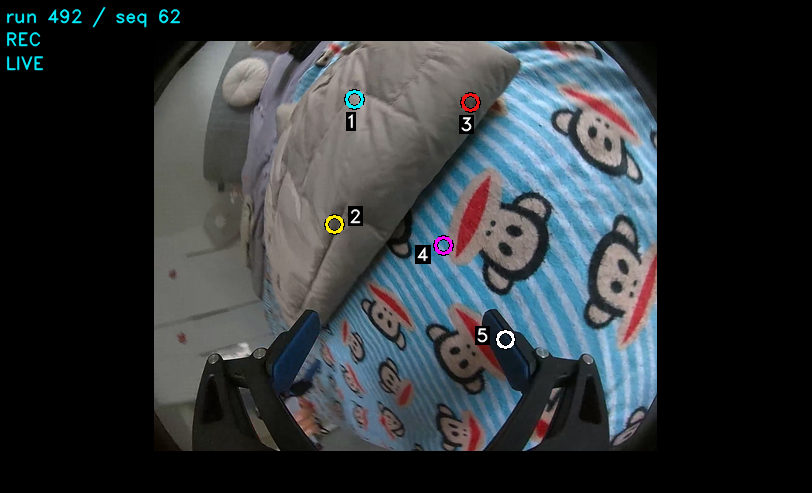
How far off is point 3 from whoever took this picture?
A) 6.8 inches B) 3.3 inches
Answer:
B) 3.3 inches
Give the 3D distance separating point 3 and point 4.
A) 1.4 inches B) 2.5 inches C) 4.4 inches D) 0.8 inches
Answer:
C) 4.4 inches
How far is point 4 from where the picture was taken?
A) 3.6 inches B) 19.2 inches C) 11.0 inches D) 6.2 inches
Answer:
D) 6.2 inches
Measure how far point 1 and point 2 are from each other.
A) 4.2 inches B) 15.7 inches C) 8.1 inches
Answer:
A) 4.2 inches
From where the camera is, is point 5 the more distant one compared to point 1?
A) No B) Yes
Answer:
A) No
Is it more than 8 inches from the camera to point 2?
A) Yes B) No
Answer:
B) No
